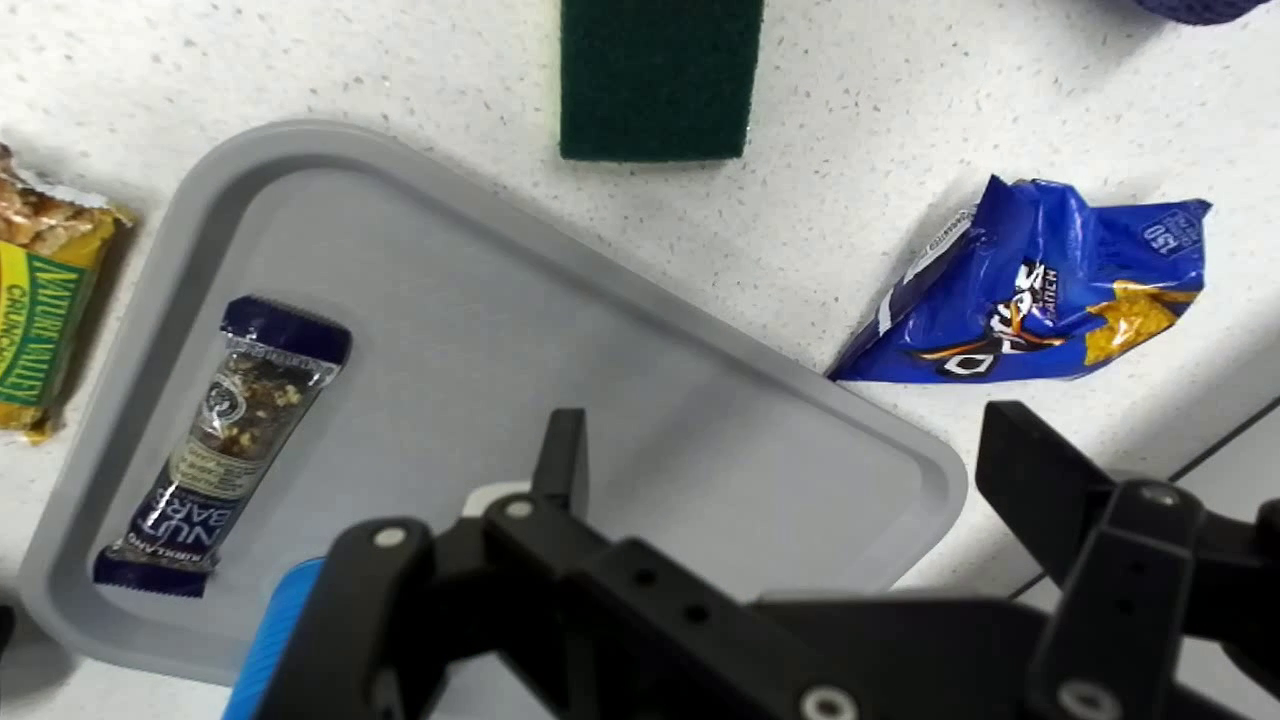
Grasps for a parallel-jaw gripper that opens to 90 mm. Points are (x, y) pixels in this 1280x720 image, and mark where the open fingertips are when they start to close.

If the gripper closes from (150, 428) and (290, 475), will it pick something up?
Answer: Yes

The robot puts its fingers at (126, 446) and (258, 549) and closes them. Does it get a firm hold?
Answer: No

